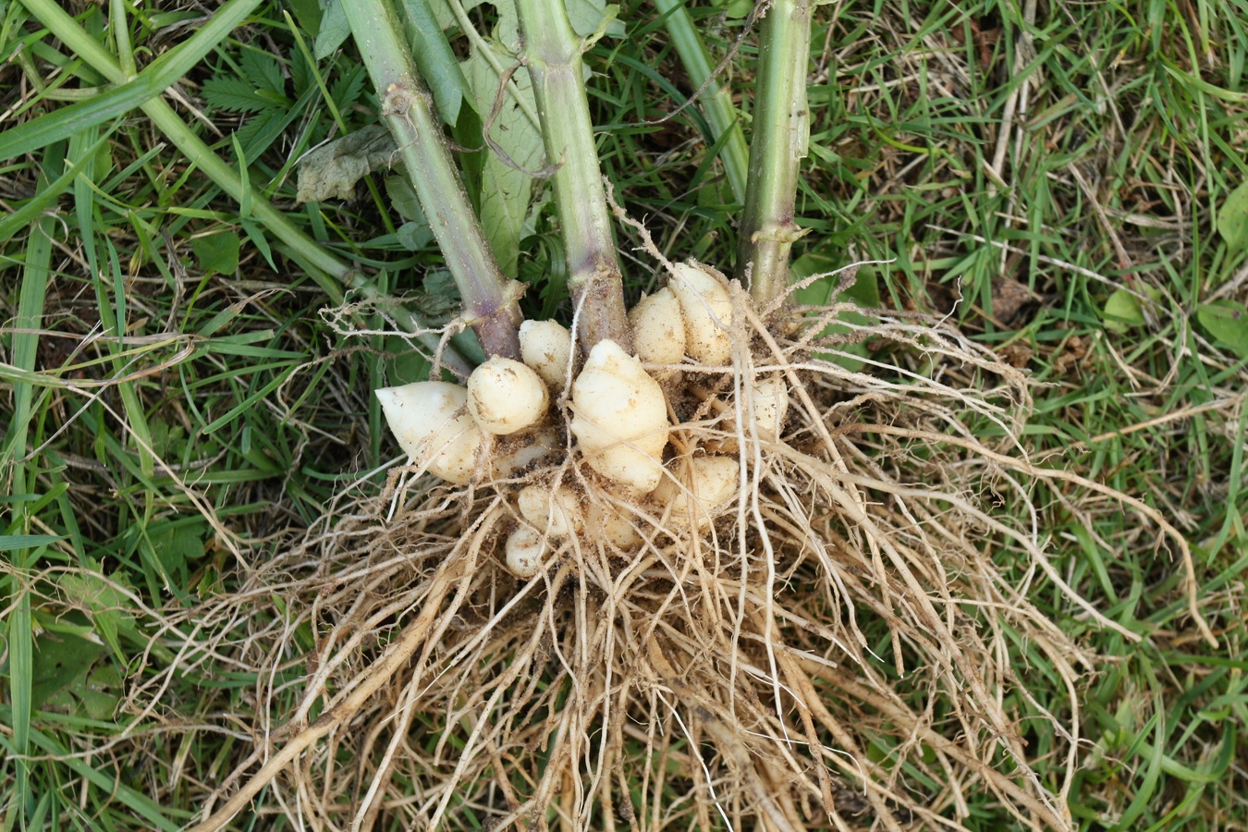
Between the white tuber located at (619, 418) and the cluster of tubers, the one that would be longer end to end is the cluster of tubers.
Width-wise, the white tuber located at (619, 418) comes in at 40 mm.
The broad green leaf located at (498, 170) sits 557 mm from the camera.
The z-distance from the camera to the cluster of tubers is 498 mm.
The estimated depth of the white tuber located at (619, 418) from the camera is 497 mm.
